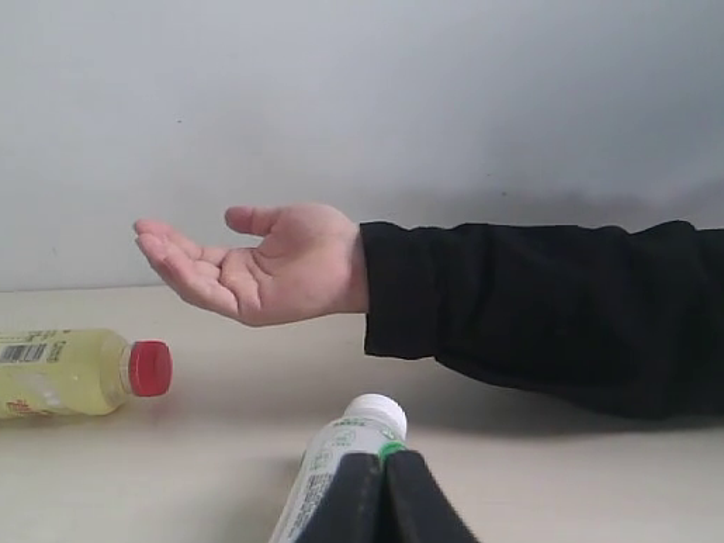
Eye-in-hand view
(1) Suppose the frame were flipped horizontally; would the red cap at 152,359 then be leftward of the yellow bottle at 2,376?
Solution: yes
(2) Suppose the yellow bottle at 2,376 gets packed so it sits right over the red cap at 152,359. In the photo, does the yellow bottle at 2,376 move left or right?
Solution: right
